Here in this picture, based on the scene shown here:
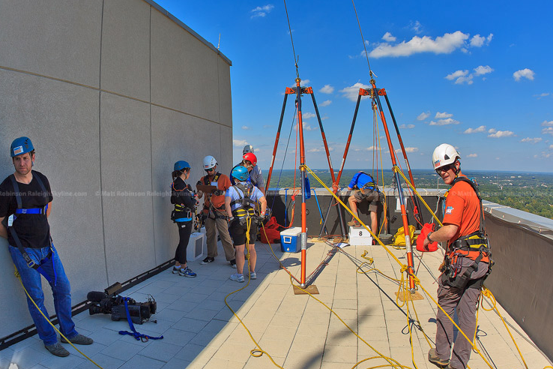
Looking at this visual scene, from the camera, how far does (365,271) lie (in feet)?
18.9

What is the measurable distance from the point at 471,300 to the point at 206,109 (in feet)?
20.1

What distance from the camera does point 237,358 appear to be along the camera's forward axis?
3132 millimetres

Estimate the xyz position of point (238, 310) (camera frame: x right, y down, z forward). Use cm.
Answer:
(-49, 163, 419)

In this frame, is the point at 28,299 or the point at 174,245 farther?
the point at 174,245

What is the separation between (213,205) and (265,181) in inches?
70.0

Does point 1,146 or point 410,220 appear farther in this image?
point 410,220

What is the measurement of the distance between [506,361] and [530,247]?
126 centimetres

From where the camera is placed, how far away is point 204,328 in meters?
3.70

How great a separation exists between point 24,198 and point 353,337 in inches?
140

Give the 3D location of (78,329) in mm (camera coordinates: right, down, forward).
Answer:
(-2243, 1644, 3640)

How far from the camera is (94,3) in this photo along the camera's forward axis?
13.9 ft

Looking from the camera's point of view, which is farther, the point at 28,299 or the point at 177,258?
the point at 177,258

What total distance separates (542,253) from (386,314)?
177 centimetres

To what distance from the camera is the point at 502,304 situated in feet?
13.8

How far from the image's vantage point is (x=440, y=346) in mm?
2980

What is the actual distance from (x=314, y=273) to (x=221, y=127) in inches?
171

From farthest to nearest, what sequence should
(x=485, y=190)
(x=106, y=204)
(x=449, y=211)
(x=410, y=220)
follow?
(x=410, y=220), (x=485, y=190), (x=106, y=204), (x=449, y=211)

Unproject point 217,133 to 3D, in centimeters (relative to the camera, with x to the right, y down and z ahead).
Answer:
(-140, -119, 792)

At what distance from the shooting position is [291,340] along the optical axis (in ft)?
11.4

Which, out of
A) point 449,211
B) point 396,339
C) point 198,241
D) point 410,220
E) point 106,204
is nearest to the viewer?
point 449,211

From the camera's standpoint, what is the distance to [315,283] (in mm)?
5167

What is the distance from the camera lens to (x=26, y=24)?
11.1 feet
